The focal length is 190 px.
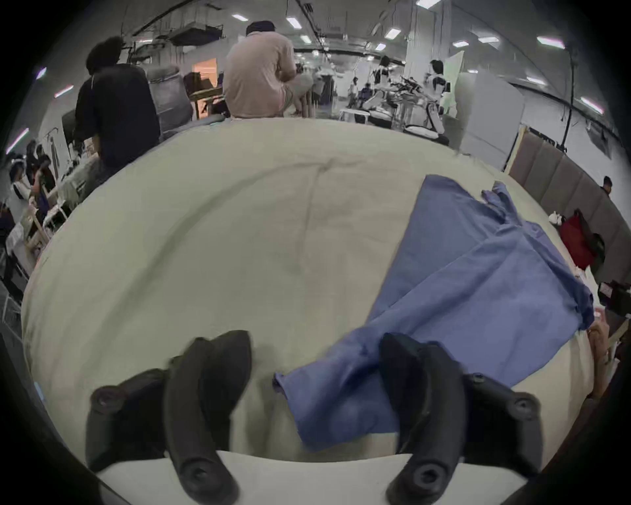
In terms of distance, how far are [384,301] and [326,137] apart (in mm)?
461

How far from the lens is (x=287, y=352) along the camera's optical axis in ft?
0.345

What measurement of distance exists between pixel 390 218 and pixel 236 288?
0.177 metres

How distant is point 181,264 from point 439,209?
0.316m

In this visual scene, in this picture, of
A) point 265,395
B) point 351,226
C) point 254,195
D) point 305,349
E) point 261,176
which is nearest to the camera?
point 265,395

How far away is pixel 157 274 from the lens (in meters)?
0.133

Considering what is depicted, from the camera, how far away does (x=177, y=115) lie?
3.572ft

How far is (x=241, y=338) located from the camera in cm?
9.9

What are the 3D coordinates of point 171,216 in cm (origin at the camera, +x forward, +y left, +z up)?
(18.9, 18.4, 4.7)

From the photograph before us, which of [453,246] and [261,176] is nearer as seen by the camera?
[453,246]

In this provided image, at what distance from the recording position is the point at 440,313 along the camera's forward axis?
0.145 meters

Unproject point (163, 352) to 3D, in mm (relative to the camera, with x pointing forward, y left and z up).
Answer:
(91, 107, -70)

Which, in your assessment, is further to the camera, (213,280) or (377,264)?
(377,264)

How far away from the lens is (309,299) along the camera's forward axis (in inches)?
5.17

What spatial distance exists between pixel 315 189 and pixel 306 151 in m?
0.163

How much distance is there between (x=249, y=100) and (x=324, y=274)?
123.9 centimetres

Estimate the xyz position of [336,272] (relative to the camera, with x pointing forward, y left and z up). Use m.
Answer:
(0.149, -0.016, -0.015)

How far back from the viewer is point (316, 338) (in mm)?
113

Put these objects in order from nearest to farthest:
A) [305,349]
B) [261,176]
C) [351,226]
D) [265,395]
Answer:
[265,395] < [305,349] < [351,226] < [261,176]

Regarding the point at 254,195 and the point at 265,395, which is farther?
the point at 254,195

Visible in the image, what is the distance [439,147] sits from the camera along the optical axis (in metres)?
0.597

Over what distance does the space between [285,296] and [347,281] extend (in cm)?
4.9

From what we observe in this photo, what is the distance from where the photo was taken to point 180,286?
0.128 metres
